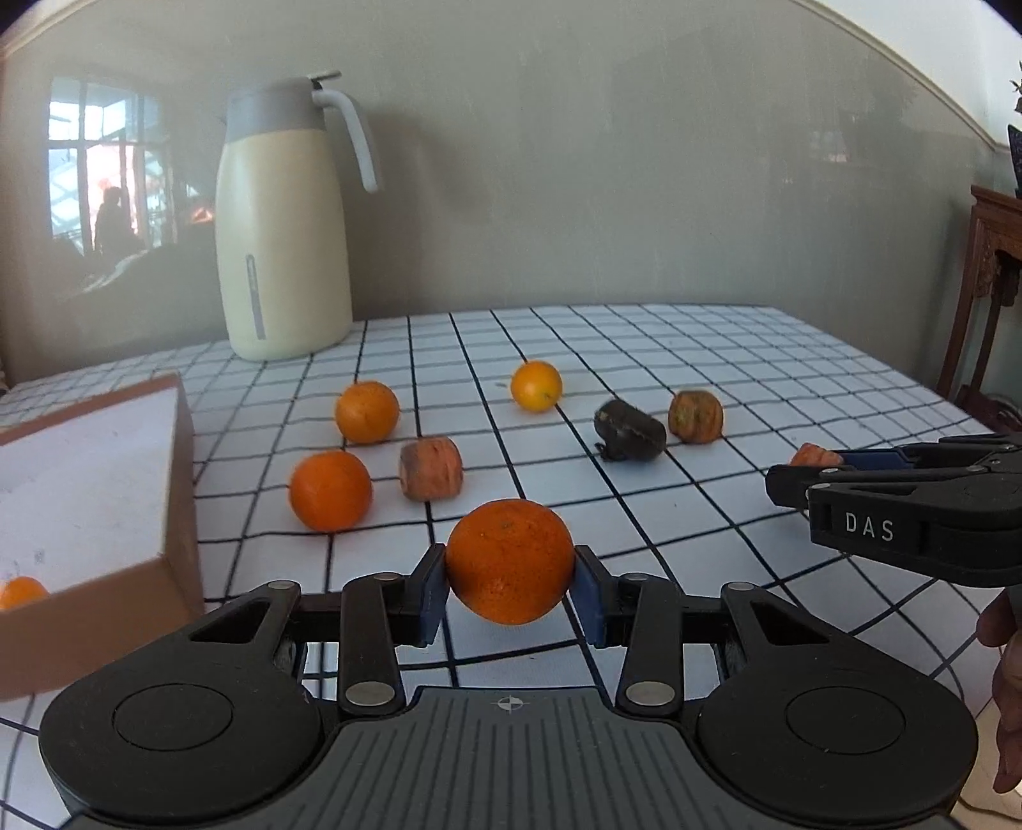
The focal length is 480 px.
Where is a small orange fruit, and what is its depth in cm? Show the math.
Position in the image: (331, 485)
Edge pixels: (320, 452), (340, 530)
Size in pixels = sqrt((340 - 320)^2 + (530 - 452)^2) = 81 px
Real size: about 3.7 cm
Depth = focal length * real size / size in pixels = 480 * 3.7 / 81 = 21.9 cm
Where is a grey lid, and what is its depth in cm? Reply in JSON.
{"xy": [282, 105], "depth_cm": 30.8}
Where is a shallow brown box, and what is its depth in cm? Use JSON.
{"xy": [133, 597], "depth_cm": 12.1}
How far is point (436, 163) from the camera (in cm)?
47.9
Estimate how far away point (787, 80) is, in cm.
48.0
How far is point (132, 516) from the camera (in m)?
0.206
